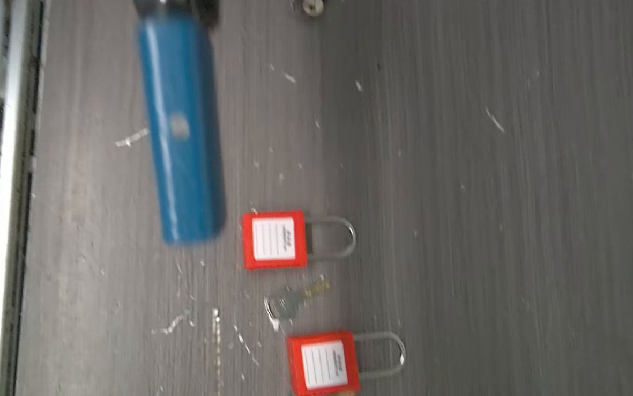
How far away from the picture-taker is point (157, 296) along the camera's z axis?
0.248 m

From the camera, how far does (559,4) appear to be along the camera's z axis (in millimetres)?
401

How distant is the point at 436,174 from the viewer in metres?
0.335

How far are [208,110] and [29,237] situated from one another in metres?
0.259

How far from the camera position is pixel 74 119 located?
256 millimetres

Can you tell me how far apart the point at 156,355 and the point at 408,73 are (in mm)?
298

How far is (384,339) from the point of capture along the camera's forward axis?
0.962ft

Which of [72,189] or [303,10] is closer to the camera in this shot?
[72,189]

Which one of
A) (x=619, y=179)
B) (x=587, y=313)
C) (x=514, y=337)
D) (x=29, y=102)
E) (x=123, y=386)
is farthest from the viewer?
(x=619, y=179)

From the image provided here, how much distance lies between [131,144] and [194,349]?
0.158 metres

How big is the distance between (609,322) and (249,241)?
0.298m

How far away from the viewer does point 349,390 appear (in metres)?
0.258

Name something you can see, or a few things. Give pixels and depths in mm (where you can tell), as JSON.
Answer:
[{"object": "thin key", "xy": [216, 366], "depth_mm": 250}, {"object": "blue padlock", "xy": [180, 132]}]

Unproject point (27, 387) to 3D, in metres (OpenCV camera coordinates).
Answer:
(-0.207, 0.128, 0.206)

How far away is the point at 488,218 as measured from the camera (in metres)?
0.340

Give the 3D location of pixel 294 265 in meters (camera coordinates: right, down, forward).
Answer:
(-0.019, 0.050, 0.284)

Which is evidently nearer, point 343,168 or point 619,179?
point 343,168

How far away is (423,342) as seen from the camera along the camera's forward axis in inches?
11.90
